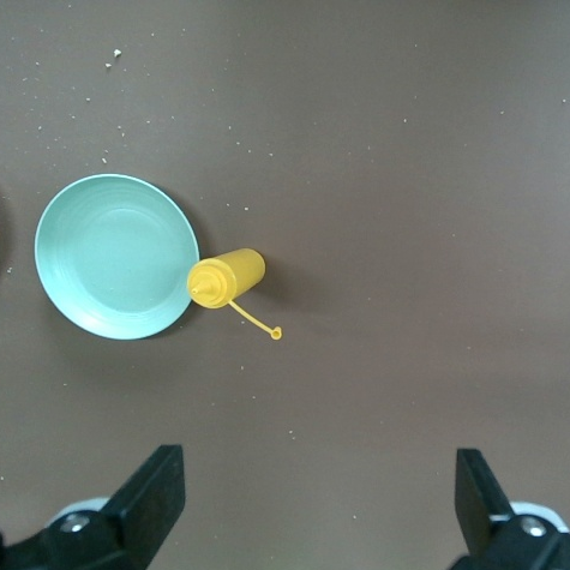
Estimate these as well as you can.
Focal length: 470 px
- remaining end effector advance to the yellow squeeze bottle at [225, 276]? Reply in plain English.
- The forward offset of the yellow squeeze bottle at [225, 276] from the gripper's fingertips along the gripper's axis is 27.2 cm.
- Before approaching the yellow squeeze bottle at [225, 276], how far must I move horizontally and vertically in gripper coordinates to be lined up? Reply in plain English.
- The in-plane displacement from the gripper axis to the yellow squeeze bottle at [225, 276] amounts to 10.6 cm to the left and 4.1 cm up.
